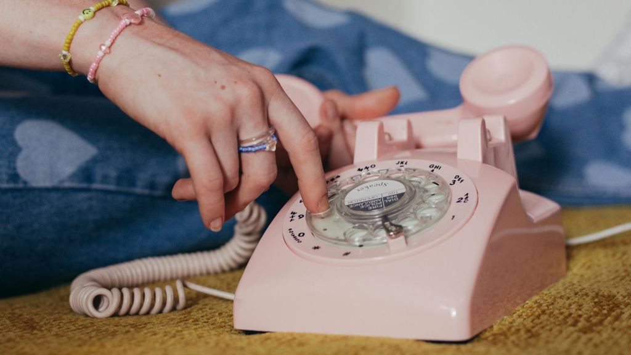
Find the true width of the pink rotary telephone seen at column 416, row 221.
Answer: 19.5 cm
The stacked rings on finger seen at column 259, row 143 is how far from the pearl bead bracelet seen at column 114, row 34?
Answer: 10.8 cm
how long is the thing, the stacked rings on finger seen at column 259, row 143
Answer: 2.4 cm
Can u tell how long the telephone base seen at column 413, row 277 is
Answer: 19.5 cm
